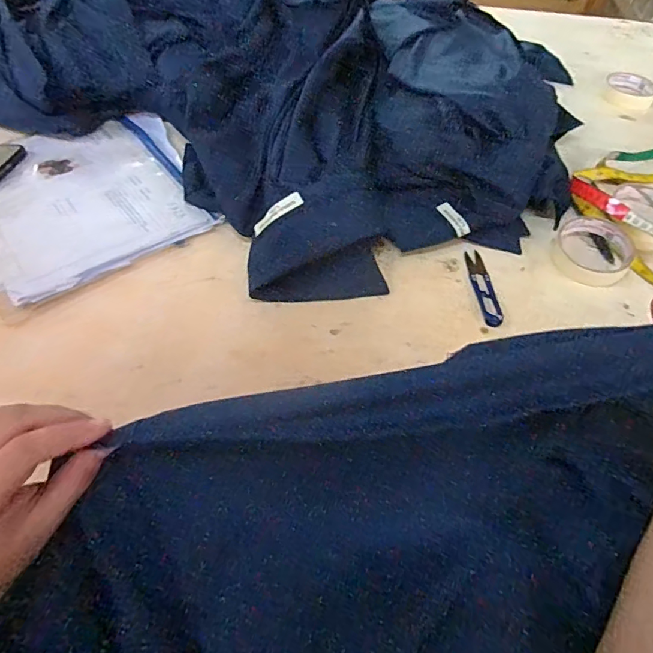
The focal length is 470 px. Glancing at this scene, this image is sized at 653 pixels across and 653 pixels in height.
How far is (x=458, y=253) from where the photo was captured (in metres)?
0.54

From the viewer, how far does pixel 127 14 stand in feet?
2.10

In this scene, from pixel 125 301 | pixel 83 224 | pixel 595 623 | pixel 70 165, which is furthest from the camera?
pixel 70 165

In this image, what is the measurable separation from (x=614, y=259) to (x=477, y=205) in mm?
163

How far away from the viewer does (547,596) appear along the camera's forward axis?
319mm

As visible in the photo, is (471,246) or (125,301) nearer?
(125,301)

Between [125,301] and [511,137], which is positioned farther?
[511,137]

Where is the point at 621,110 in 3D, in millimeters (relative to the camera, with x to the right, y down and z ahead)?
(491, -363, 732)

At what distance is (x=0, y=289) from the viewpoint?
47.9 cm

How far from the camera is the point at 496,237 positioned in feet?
1.79

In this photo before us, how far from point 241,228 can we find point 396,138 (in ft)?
0.70

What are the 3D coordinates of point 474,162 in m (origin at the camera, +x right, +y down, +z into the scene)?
(0.178, -0.200, 0.544)

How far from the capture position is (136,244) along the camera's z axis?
53.0 cm

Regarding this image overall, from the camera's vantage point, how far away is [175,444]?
349 mm

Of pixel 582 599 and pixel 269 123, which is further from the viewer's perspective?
pixel 269 123

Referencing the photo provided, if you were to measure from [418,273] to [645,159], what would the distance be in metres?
0.41

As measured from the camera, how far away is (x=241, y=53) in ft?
1.94

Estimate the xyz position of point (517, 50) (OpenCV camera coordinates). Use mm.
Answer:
(291, -421, 663)

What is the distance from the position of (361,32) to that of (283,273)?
0.40m

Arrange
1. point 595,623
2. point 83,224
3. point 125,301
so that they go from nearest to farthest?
point 595,623
point 125,301
point 83,224

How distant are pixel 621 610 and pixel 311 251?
14.62 inches

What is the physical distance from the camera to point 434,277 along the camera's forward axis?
20.50 inches

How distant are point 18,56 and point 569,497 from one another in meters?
0.80
